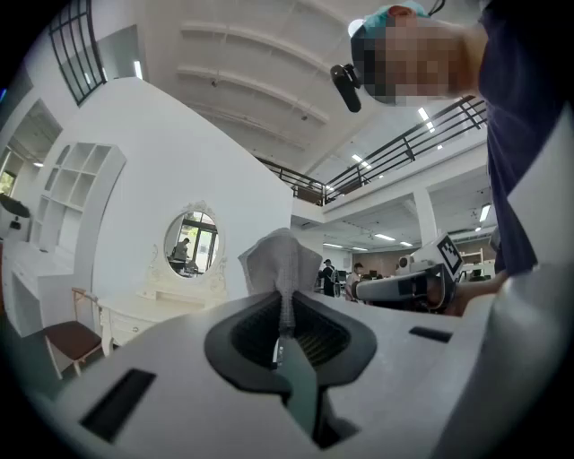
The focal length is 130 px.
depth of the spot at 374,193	8 feet.
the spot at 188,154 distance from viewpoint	4 feet.
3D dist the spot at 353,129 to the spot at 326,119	4 feet.
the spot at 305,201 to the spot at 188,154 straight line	9 feet.
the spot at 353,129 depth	10 feet.
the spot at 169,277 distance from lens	3 feet.
